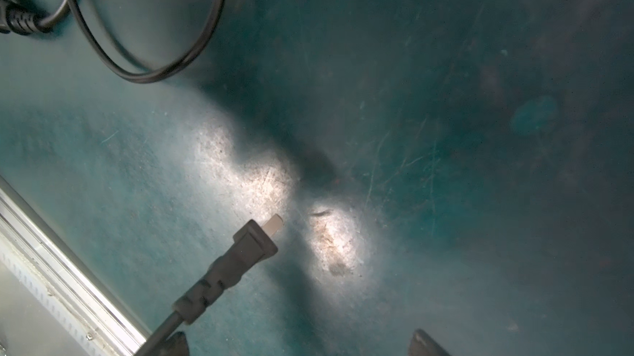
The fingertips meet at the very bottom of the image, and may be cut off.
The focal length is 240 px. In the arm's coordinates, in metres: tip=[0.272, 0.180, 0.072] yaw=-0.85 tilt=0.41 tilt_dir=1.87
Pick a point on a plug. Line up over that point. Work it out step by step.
Plug: pixel (5, 17)
Spot straight below the gripper: (332, 265)
Gap right in the image ≈ -0.245 m
Gap up in the image ≈ 0.147 m
Image right, in the arm's axes = (cos(yaw), sin(yaw)) = (cos(-0.85), sin(-0.85)) = (0.660, -0.751)
Image up, in the arm's axes = (-sin(yaw), cos(yaw)) = (0.751, 0.660)
Move = gap right · image right + gap up · image up = -0.245 · (0.660, -0.751) + 0.147 · (0.751, 0.660) = (-0.051, 0.281) m
Target = tip + move = (0.272, 0.180) + (-0.051, 0.281) = (0.221, 0.461) m
Distance to move = √((-0.051)² + 0.281²) = 0.286 m
Lined up before moving (within 0.02 m)? 0.286 ≥ 0.02, so no
